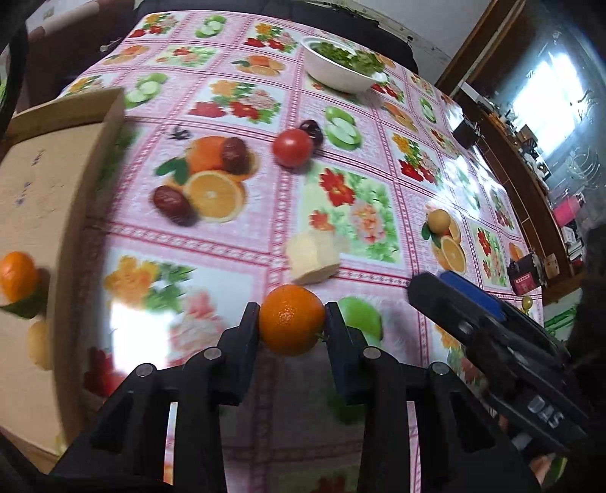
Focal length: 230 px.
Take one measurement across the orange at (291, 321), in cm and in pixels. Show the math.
Real size ≈ 3.5 cm
Endpoints: (285, 356), (298, 285)
Apparent size = sqrt((298 - 285)^2 + (356 - 285)^2) = 72 px
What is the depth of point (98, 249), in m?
0.113
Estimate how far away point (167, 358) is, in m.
0.103
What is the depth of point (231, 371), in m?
0.071
